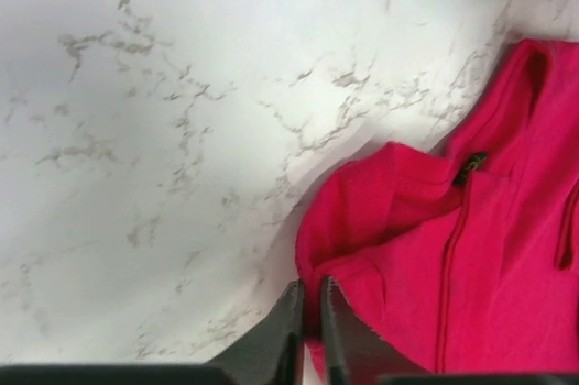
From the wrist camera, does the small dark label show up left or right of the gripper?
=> right
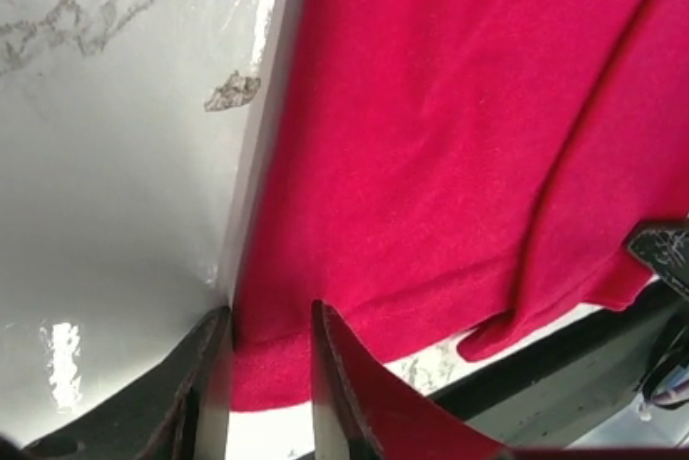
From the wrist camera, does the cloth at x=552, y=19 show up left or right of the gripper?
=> right
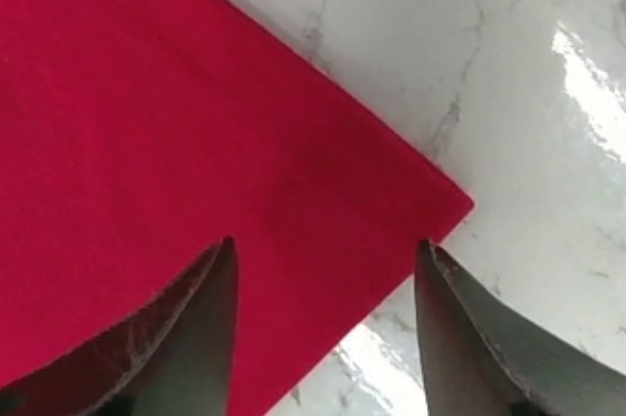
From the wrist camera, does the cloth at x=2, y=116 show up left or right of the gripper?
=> left
